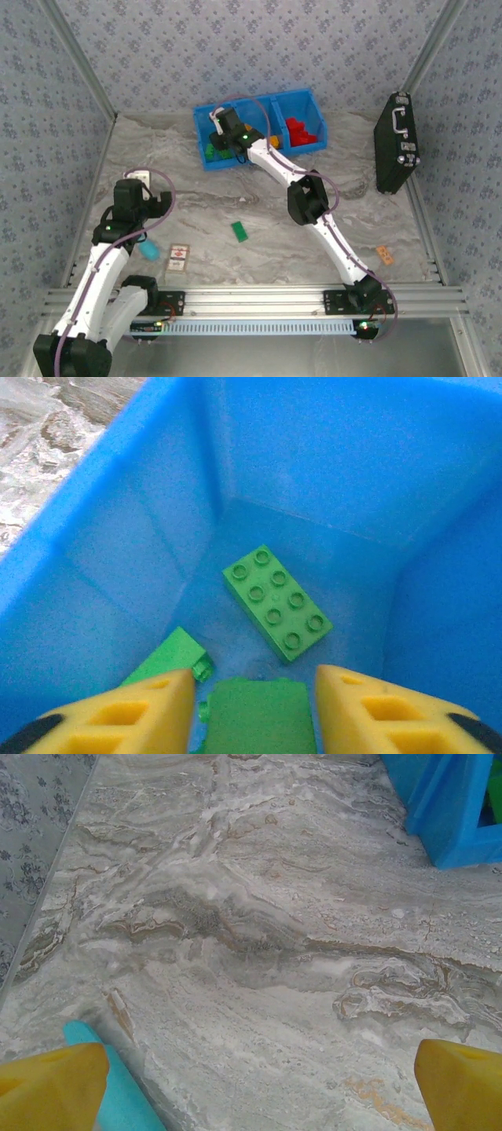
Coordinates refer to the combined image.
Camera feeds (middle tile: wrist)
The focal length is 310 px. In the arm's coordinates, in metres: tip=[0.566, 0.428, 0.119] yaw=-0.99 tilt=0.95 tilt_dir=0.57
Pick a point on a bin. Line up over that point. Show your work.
Bin: pixel (95, 573)
Where the gripper would land: (255, 682)
Offset right in the image ≈ -0.055 m
Offset up in the image ≈ 0.036 m
Image right, in the arm's axes = (cos(yaw), sin(yaw)) = (cos(-0.99), sin(-0.99)) = (0.549, -0.836)
Image up, in the arm's axes = (-sin(yaw), cos(yaw)) = (0.836, 0.549)
Move = offset right × image right + offset up × image up = -0.055 × (0.549, -0.836) + 0.036 × (0.836, 0.549) = (0.000, 0.066) m
Target = tip + move = (0.566, 0.428) + (0.000, 0.066) = (0.566, 0.494) m
Length of the move = √(0.000² + 0.066²) = 0.066 m
Already lined up (within 0.02 m)? 0.066 ≥ 0.02, so no
